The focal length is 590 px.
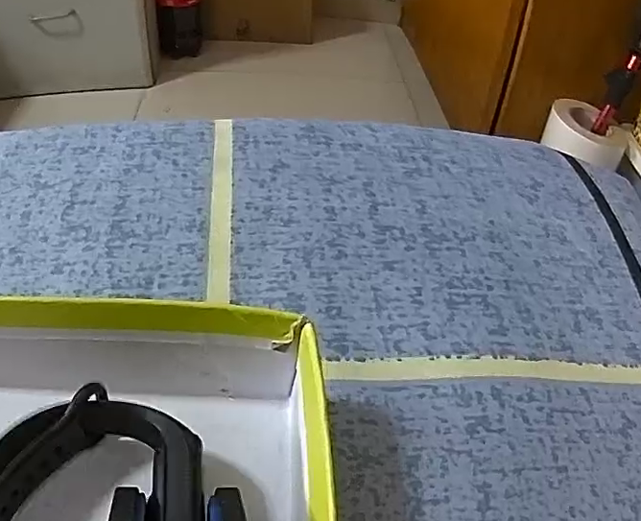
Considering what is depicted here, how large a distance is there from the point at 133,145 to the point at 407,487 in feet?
0.522

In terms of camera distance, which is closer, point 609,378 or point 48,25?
point 609,378

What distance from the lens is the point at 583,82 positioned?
0.862 m

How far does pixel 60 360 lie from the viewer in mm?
133

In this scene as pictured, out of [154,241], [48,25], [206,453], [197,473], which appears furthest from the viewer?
[48,25]

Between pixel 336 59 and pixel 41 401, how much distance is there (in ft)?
4.500

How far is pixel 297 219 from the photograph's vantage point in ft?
0.649

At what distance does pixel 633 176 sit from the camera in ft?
2.772

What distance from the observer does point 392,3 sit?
156.5 cm

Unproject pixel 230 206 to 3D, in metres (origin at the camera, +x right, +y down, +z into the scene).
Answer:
(-0.030, -0.018, 0.198)

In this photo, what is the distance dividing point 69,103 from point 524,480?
125.1cm

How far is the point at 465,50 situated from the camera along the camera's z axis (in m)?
1.035

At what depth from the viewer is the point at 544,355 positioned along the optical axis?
17.2cm

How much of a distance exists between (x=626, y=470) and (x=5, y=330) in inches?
6.82

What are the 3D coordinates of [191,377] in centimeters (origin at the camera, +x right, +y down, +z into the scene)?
(-3.1, 2.8, 13.9)

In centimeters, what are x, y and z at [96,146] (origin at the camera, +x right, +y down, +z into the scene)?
(-8.5, -4.7, 21.7)

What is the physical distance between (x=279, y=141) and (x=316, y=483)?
151 millimetres

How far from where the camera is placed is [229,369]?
0.139m

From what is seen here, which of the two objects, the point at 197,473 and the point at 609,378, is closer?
the point at 197,473

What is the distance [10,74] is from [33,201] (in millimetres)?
1170

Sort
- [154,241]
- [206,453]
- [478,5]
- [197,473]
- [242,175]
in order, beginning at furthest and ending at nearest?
[478,5], [242,175], [154,241], [206,453], [197,473]

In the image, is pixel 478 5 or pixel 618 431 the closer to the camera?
pixel 618 431

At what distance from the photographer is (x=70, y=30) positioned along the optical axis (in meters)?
1.094
